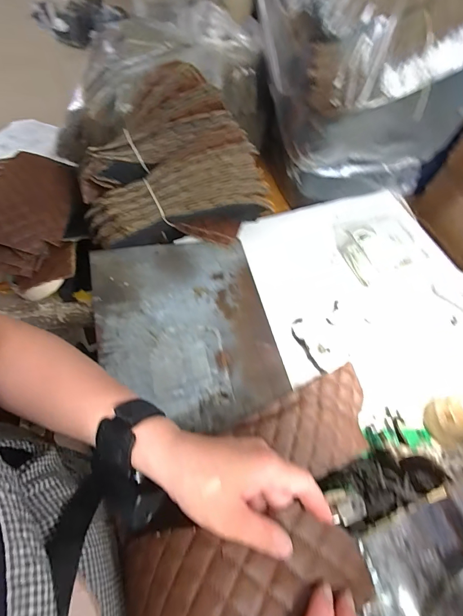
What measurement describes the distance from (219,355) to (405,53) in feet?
1.45

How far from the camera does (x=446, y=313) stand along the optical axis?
1.866ft

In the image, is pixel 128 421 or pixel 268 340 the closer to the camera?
pixel 128 421

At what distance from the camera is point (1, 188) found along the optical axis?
0.51 metres

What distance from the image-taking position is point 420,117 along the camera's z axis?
1.538 ft

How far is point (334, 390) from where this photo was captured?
43.2 centimetres

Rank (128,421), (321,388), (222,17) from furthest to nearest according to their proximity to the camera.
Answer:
(222,17)
(321,388)
(128,421)

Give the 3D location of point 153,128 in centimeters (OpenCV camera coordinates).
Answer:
(-12.8, -28.9, 52.1)

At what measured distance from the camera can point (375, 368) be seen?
524 mm

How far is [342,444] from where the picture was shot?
1.307ft

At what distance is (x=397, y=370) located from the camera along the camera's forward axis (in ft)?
1.73

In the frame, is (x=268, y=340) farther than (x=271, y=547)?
Yes

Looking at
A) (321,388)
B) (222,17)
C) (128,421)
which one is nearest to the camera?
(128,421)

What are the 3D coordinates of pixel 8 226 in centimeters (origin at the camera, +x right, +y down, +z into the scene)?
(-34.3, -12.7, 49.3)

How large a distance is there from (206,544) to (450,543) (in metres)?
0.20

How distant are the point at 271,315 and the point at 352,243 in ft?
0.64

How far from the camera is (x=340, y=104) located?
456 millimetres

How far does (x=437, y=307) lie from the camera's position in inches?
22.33

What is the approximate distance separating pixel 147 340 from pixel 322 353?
254mm

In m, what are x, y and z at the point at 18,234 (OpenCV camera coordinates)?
(-0.329, -0.115, 0.497)

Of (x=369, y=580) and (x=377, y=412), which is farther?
(x=377, y=412)

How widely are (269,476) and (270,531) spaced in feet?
0.12

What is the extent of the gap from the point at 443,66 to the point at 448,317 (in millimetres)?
347
